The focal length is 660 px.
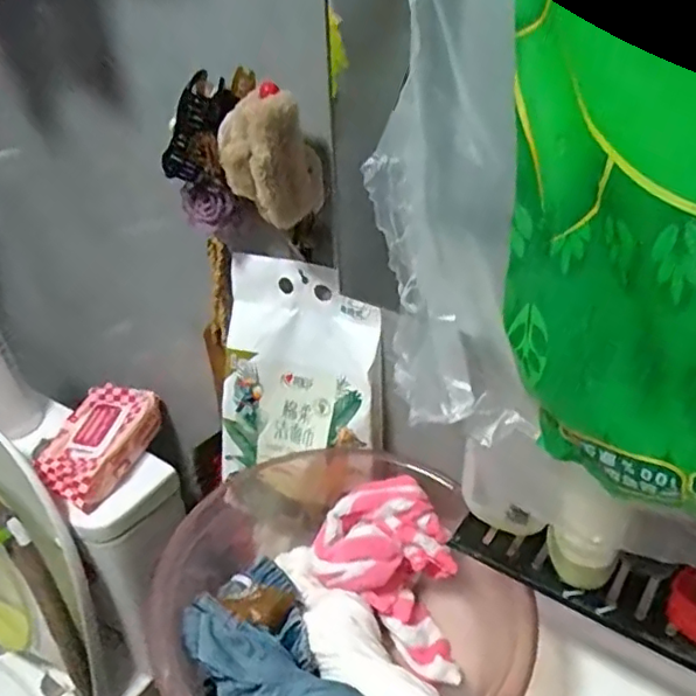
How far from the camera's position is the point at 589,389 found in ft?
1.206

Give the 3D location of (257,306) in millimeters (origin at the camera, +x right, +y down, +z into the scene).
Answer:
(-98, -45, 720)

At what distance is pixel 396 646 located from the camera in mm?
662

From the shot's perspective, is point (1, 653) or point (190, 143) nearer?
point (190, 143)

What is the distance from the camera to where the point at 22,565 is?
855mm

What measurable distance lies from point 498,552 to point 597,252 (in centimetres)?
35.2

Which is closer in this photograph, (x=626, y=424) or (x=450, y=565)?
(x=626, y=424)

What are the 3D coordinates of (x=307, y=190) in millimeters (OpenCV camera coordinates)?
(-37, -146, 618)

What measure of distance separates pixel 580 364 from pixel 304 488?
45.8 centimetres

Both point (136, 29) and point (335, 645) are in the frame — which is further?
point (136, 29)

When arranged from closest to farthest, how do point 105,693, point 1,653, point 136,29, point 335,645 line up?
point 335,645
point 136,29
point 105,693
point 1,653

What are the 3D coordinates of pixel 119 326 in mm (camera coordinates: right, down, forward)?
(-406, -38, 1181)

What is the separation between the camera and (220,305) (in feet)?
2.553

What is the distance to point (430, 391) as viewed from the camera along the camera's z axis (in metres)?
0.458

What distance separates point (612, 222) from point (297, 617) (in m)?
0.478

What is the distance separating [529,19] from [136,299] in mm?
986

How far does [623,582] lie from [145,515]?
643 mm

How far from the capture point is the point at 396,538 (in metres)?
0.681

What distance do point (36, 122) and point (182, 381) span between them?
42.3 centimetres

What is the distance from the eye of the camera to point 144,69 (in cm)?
94.0

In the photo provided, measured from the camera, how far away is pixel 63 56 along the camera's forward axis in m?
0.829

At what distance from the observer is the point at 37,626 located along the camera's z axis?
3.176 ft

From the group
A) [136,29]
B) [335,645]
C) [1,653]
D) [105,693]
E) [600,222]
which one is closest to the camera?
[600,222]
